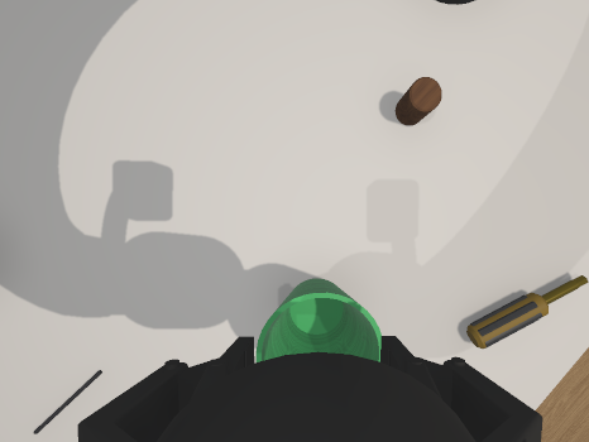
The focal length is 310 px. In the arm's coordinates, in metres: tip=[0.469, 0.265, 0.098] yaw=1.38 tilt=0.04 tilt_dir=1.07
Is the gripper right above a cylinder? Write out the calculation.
Cylinder: pixel (418, 101)
Where the gripper would land: (313, 287)
Offset right in the picture ≈ 0.073 m
Offset up in the picture ≈ 0.141 m
Picture right, in the arm's axes = (cos(yaw), sin(yaw)) = (cos(1.38), sin(1.38)) = (0.190, 0.982)
Picture up, in the arm's axes = (-sin(yaw), cos(yaw)) = (-0.982, 0.190)
Move = offset right × picture right + offset up × picture up = 0.073 × (0.190, 0.982) + 0.141 × (-0.982, 0.190) = (-0.125, 0.098) m
New position = tip + move = (0.469, 0.265) + (-0.125, 0.098) = (0.344, 0.363) m
Length of the move = √((-0.125)² + 0.098²) = 0.159 m
Lined up (within 0.02 m)? 0.159 ≥ 0.02, so no
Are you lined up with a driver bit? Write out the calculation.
Driver bit: pixel (67, 402)
Where the gripper would land: (313, 287)
Offset right in the picture ≈ -0.202 m
Offset up in the picture ≈ -0.096 m
Picture right, in the arm's axes = (cos(yaw), sin(yaw)) = (cos(1.38), sin(1.38)) = (0.190, 0.982)
Picture up, in the arm's axes = (-sin(yaw), cos(yaw)) = (-0.982, 0.190)
Move = offset right × picture right + offset up × picture up = -0.202 × (0.190, 0.982) + (-0.096) × (-0.982, 0.190) = (0.056, -0.217) m
New position = tip + move = (0.469, 0.265) + (0.056, -0.217) = (0.525, 0.048) m
Length of the move = √(0.056² + (-0.217)²) = 0.224 m
Lined up (within 0.02 m)? 0.224 ≥ 0.02, so no
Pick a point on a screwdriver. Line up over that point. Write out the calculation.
Screwdriver: pixel (517, 315)
Where the gripper would land: (313, 287)
Offset right in the picture ≈ 0.170 m
Offset up in the picture ≈ -0.021 m
Picture right, in the arm's axes = (cos(yaw), sin(yaw)) = (cos(1.38), sin(1.38)) = (0.190, 0.982)
Picture up, in the arm's axes = (-sin(yaw), cos(yaw)) = (-0.982, 0.190)
Move = offset right × picture right + offset up × picture up = 0.170 × (0.190, 0.982) + (-0.021) × (-0.982, 0.190) = (0.053, 0.163) m
New position = tip + move = (0.469, 0.265) + (0.053, 0.163) = (0.522, 0.428) m
Length of the move = √(0.053² + 0.163²) = 0.171 m
Lined up to begin with (within 0.02 m)? 0.171 ≥ 0.02, so no
